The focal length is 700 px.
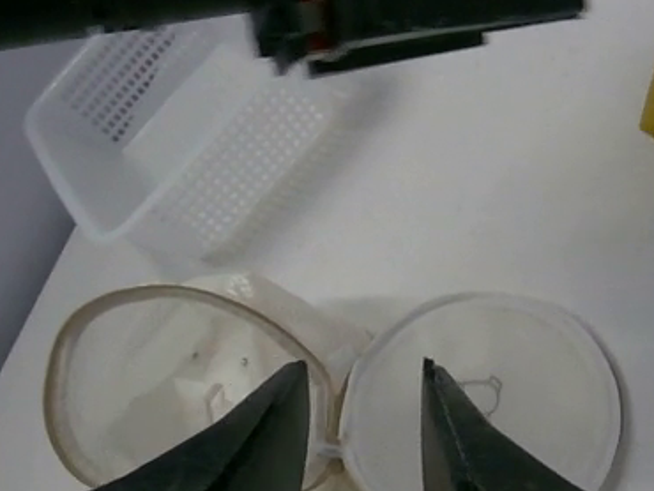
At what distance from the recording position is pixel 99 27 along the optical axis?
236 mm

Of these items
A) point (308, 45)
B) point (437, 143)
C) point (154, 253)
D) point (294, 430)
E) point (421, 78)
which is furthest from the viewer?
point (154, 253)

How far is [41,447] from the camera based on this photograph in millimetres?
665

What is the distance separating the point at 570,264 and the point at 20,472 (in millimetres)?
540

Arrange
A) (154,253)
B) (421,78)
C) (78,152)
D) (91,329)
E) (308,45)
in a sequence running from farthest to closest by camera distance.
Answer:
(78,152)
(154,253)
(421,78)
(91,329)
(308,45)

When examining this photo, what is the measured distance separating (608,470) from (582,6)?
0.246 m

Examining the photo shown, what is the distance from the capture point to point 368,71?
2.178ft

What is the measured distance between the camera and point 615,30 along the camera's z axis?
514 mm

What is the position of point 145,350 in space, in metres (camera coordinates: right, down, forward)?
(-0.120, 0.071, 0.470)

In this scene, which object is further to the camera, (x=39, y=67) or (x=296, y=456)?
(x=39, y=67)

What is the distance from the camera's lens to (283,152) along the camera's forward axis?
63.5 cm

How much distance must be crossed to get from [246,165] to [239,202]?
39 millimetres

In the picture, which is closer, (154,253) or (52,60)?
(154,253)

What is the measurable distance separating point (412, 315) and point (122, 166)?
0.494m

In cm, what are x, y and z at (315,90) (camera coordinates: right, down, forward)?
(-0.9, -13.3, 61.8)

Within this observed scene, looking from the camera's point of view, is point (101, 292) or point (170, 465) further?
point (101, 292)

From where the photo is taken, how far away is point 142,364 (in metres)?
0.469

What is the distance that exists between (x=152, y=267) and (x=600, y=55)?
0.456 meters

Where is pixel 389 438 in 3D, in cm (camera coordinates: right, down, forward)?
(3.7, 11.3, 39.9)

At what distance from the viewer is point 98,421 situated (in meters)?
0.438

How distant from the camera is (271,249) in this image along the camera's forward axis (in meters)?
0.616

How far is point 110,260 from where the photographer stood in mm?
762

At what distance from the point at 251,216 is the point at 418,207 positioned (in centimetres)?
18.0
